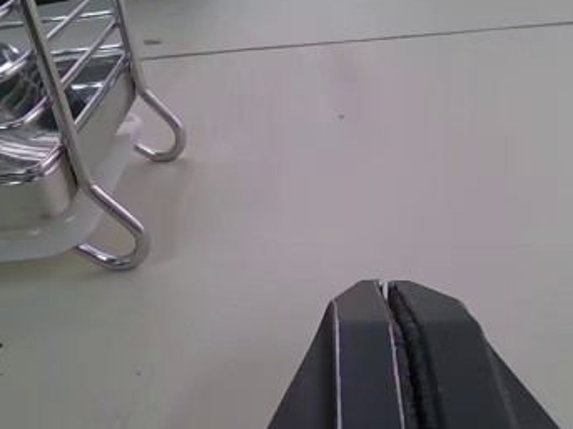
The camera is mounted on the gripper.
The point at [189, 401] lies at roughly 0.123 meters from the camera.
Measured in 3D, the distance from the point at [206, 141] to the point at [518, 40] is 0.127 meters.
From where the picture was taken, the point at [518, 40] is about 0.255 meters away.
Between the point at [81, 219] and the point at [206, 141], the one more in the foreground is the point at [81, 219].
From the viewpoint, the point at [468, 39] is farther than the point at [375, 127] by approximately 0.054 meters.
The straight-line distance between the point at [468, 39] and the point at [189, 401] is 0.198 meters.
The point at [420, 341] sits 0.074 meters from the camera.
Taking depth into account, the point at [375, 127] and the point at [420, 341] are 0.143 meters apart.
